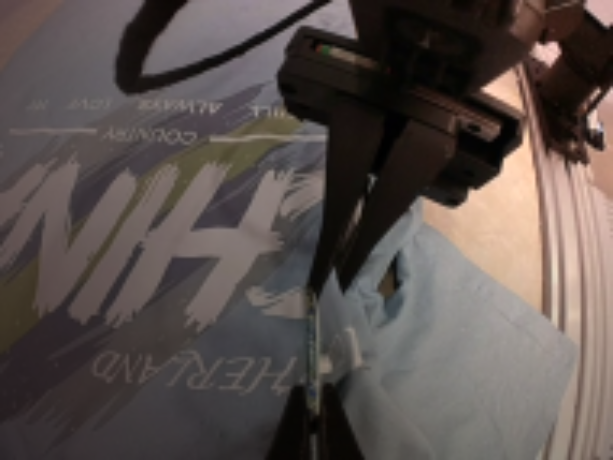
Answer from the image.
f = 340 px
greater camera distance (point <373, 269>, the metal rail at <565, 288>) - The metal rail at <565, 288>.
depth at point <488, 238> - 22.3 cm.
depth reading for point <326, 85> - 11.4 cm.
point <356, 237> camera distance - 11.7 cm.
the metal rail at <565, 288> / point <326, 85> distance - 24.4 cm.
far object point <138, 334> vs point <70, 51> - Point <70, 51>.
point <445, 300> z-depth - 19.1 cm.
